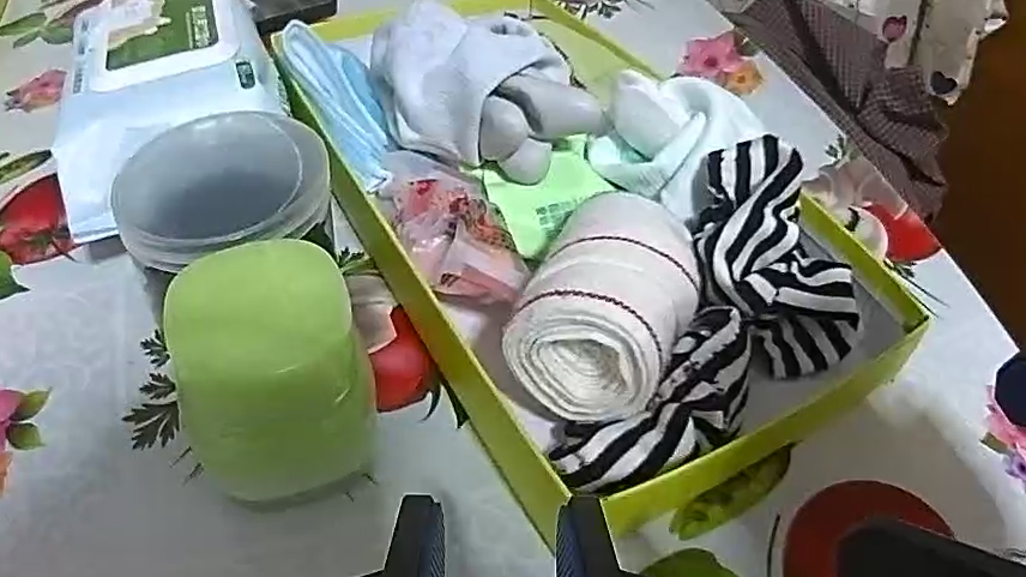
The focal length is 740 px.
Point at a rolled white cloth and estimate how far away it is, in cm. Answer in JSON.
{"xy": [605, 307], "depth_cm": 19.0}
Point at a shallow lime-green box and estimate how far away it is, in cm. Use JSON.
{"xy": [728, 460], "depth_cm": 19.9}
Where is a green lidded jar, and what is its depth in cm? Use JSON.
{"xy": [270, 391], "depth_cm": 16.5}
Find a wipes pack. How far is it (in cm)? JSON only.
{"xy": [162, 67], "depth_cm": 25.2}
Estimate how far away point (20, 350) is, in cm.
23.4
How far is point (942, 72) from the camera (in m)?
0.786
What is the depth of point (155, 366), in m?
0.235
